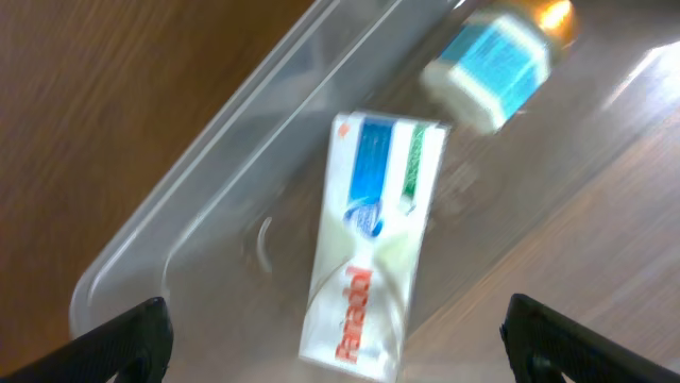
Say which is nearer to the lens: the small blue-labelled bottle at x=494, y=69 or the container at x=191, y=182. The small blue-labelled bottle.
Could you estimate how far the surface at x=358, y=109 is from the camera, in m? About 0.192 m.
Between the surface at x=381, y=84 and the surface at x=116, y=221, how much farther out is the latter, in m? About 0.031 m.
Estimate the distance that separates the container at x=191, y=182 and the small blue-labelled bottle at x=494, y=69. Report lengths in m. About 0.175 m.
